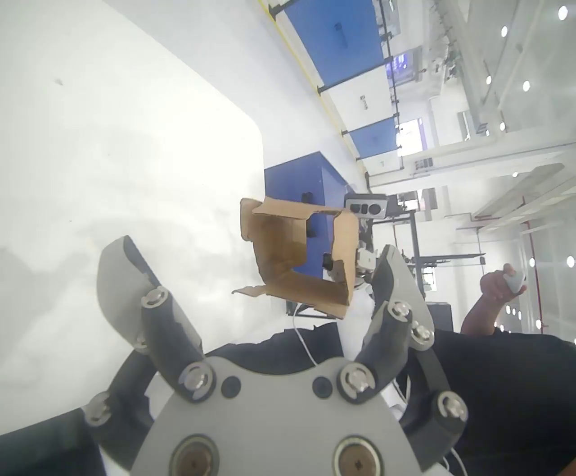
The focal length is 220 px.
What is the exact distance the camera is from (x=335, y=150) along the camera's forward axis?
13.382 ft

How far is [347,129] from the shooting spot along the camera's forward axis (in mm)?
4470

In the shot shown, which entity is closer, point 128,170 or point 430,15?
point 128,170

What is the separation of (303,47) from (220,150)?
3.37 m

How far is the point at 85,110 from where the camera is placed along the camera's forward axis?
0.28 meters

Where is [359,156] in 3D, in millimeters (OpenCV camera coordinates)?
(2013, -2043, 5393)

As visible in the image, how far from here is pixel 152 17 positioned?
3.725 feet

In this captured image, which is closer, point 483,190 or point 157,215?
point 157,215

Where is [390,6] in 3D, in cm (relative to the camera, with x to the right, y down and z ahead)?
(203.9, -427.1, 359.7)

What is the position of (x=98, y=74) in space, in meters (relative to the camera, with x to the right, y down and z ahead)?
(-0.271, -0.244, 0.297)

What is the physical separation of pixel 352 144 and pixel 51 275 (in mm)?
5526

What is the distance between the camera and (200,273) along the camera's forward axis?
0.42m

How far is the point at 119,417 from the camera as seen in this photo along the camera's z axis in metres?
0.06

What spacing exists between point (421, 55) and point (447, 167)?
2.63m

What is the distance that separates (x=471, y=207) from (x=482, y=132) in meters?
2.09

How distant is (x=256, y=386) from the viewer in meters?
0.06

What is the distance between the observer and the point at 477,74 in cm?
423.5

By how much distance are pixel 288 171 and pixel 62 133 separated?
0.56m

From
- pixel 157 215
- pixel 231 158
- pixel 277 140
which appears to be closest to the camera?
pixel 157 215

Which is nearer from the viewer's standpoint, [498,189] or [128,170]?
[128,170]

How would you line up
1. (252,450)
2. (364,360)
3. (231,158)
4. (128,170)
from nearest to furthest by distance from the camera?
(252,450) → (364,360) → (128,170) → (231,158)

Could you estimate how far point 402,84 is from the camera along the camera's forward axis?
507.8cm

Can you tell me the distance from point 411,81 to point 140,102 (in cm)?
686.0
